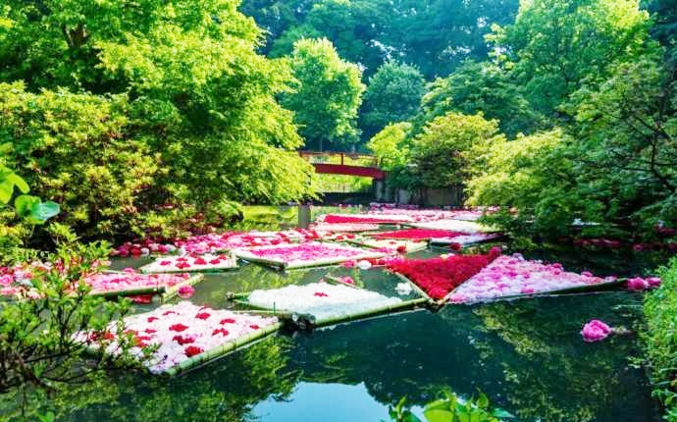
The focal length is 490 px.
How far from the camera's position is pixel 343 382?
14.9ft

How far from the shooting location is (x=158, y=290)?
7.14 metres

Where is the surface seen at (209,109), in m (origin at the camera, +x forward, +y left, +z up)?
(13.29, 3.50, 2.76)

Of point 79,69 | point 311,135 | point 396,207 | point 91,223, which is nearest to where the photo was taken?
point 91,223

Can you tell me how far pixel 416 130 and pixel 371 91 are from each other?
19177 millimetres

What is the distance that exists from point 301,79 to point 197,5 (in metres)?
29.8

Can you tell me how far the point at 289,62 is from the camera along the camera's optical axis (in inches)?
579

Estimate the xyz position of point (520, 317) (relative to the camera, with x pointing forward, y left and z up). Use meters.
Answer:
(6.46, -2.40, -1.41)

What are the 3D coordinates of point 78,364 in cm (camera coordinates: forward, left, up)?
(455, 241, -143)

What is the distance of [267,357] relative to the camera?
4.91 metres

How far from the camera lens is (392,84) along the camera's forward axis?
4800 cm

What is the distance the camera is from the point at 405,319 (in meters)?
6.26

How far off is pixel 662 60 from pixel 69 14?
13367 millimetres

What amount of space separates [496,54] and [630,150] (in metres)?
30.3

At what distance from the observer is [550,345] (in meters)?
5.39

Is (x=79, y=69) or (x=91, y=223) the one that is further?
(x=79, y=69)

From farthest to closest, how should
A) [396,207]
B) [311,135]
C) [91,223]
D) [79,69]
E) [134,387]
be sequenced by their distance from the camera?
[311,135]
[396,207]
[79,69]
[91,223]
[134,387]

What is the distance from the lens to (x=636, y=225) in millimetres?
11453

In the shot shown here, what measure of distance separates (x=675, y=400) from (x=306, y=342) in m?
3.35

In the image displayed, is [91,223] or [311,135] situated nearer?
[91,223]

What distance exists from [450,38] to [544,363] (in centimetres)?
5749

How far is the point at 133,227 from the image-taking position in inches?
430

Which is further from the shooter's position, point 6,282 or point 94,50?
point 94,50
